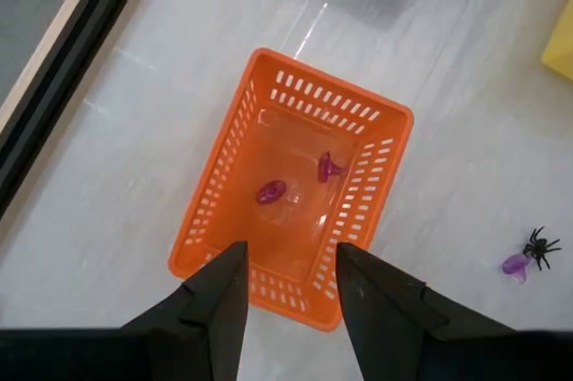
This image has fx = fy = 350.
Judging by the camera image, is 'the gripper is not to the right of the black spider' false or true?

True.

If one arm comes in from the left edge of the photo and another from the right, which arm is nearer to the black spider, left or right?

Right.

